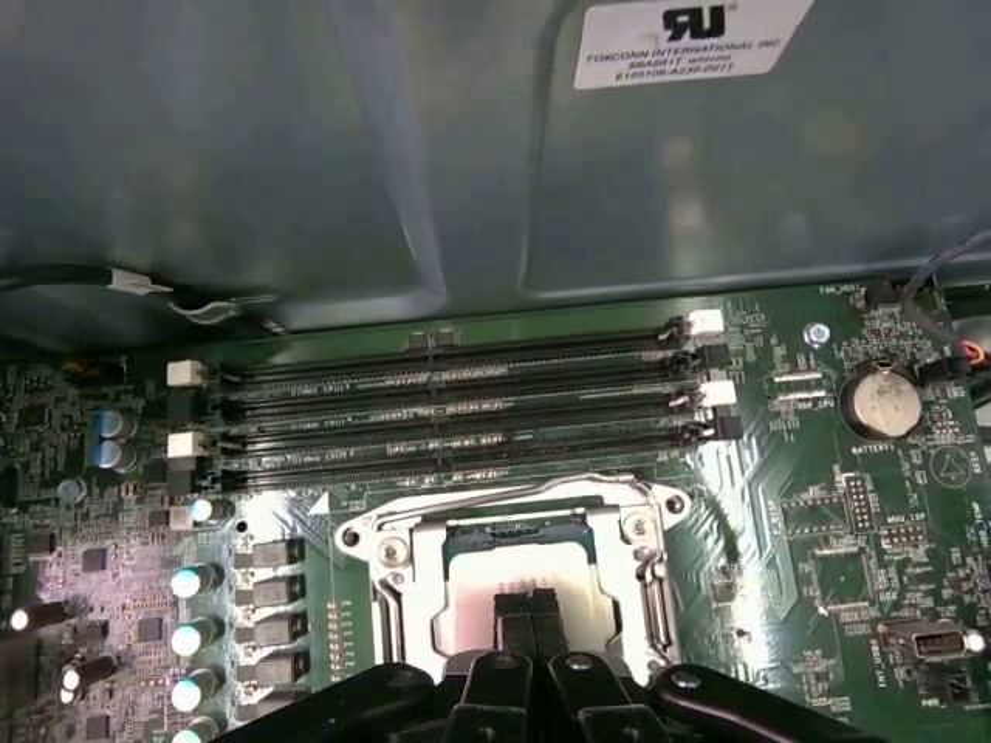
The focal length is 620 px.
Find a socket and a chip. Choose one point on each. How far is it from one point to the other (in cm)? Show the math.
Socket: at (406, 610), depth ≈ 16.9 cm
Chip: at (477, 575), depth ≈ 16.8 cm
Offset across the image ≈ 2.2 cm
Depth offset = 16.9 - 16.8 = 0.1 cm
Distance = √(offset across the image² + depth offset²) = √(2.2² + 0.1²) = 2.2 cm
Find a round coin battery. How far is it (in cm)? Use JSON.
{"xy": [877, 400], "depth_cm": 18.0}
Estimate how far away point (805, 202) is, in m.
0.14
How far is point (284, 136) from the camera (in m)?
0.10
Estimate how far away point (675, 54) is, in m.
0.09
